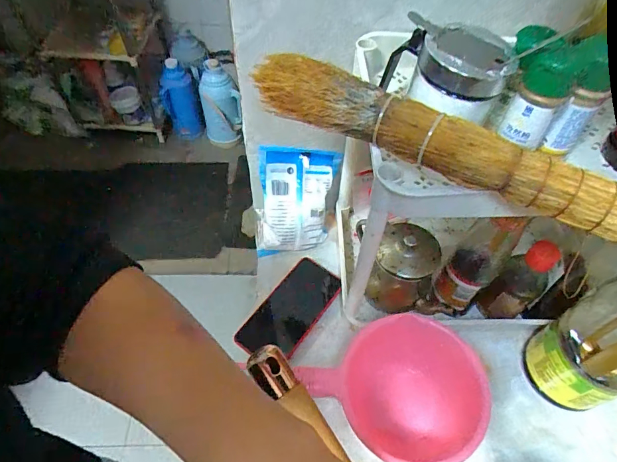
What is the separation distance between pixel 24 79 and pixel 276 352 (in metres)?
1.750

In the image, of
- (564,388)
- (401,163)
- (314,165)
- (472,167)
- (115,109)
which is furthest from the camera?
(115,109)

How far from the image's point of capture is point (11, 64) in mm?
1525

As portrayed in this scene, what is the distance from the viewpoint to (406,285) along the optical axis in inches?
20.66

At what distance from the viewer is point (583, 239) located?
46.9 cm

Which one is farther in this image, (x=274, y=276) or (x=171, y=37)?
(x=171, y=37)

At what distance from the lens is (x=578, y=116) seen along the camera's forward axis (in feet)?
1.077

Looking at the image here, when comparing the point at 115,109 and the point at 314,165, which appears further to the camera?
the point at 115,109

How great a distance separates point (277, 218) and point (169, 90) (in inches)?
52.59

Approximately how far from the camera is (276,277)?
62.7 centimetres

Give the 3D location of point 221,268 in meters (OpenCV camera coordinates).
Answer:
(-0.318, 0.136, 1.461)

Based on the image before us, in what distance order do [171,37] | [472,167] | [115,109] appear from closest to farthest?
[472,167] → [115,109] → [171,37]

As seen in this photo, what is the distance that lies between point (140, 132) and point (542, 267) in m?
1.747

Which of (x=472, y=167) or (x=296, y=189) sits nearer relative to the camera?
(x=472, y=167)

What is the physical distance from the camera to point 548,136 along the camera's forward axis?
0.344 m

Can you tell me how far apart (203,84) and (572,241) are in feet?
5.008

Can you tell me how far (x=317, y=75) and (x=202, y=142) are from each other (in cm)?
163.7

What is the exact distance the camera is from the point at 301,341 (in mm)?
546

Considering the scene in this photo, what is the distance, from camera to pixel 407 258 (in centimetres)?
47.7

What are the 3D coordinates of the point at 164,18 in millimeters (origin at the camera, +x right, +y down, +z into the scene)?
(-653, -967, 1816)

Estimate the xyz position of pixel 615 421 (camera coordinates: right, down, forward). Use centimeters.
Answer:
(37.8, 23.6, 48.2)

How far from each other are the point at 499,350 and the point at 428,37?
1.387ft

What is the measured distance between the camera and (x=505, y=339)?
54.8 cm
